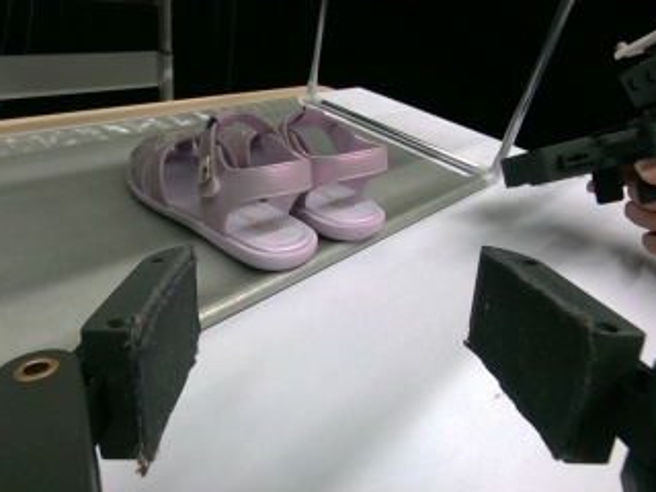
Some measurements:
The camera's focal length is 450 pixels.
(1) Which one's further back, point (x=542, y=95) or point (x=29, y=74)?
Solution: Point (x=29, y=74) lies farther out.
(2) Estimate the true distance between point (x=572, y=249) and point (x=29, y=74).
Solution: Somewhere around 177.9 centimeters.
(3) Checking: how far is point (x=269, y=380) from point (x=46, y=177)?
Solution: roughly 23.8 centimeters
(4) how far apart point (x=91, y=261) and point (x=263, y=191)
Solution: roughly 10.8 centimeters
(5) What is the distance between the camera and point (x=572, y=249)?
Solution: Maybe 36.6 centimeters.
